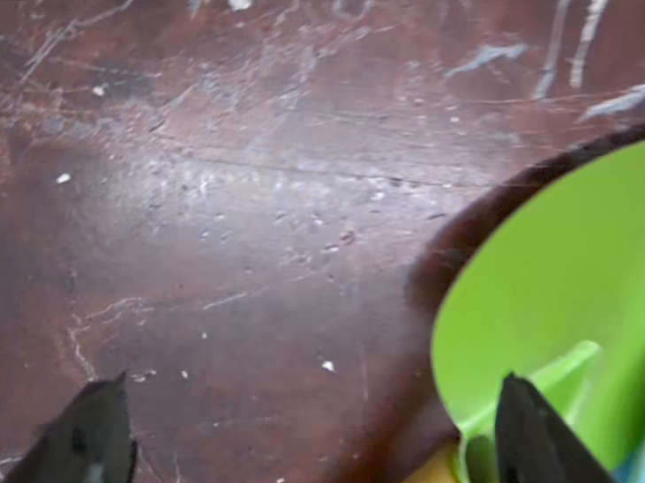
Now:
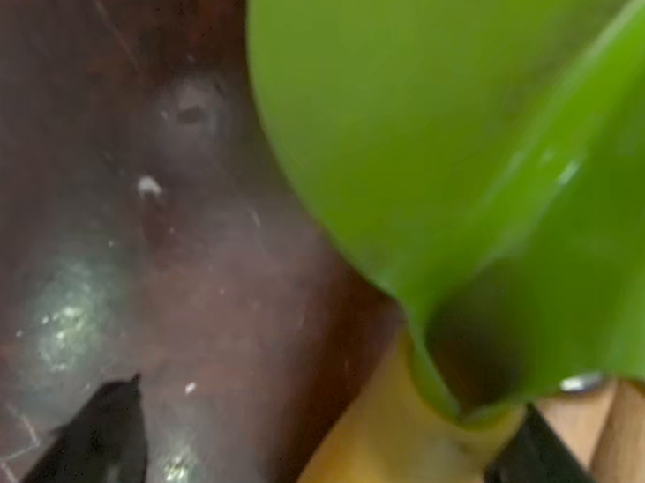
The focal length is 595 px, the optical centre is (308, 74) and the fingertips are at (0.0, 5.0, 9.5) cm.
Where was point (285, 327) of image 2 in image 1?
[348, 456]
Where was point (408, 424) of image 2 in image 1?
out of view
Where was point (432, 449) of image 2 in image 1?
out of view
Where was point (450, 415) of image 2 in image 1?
out of view
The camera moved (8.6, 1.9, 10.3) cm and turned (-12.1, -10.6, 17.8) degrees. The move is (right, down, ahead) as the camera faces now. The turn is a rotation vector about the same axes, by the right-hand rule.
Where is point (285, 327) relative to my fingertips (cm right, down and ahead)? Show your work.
Match in image 1: (348, 456)
Lens distortion: small
Corrected for the turn = (348, 456) rotated by (12.1, 10.6, -17.8) degrees = (542, 268)
Parallax in x = 542 - 285 = 257 px
Pixels from centre = 542 - 308 = 234 px
Depth = (focal length · move right - pixels from centre · move ahead) / parallax = (595 · 8.6 - 234 · 10.3) / 257 = (5117 - 2410.2) / 257 = 2706.8 / 257 = 10.5 cm
Right of the camera ≈ -0.4 cm
Down from the camera ≈ 4.2 cm
From the fingertips = (right, down, depth) - fingertips = (-0.4, 4.2, 10.5) - (0.0, 5.0, 9.5) = (-0.4, -0.8, 1.0) cm
If I closed now, would that point be between the fingertips? maybe
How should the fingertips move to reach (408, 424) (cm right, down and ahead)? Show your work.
Match in image 1: out of view, so can't triangulate
Depth by eye ≈ 8.3 cm
Right of the camera ≈ 1.4 cm
Down from the camera ≈ 4.6 cm
From the fingertips = (right, down, depth) - fingertips = (1.4, 4.6, 8.3) - (0.0, 5.0, 9.5) = (1.4, -0.4, -1.2) cm
If I closed now, would that point be between the fingertips? yes
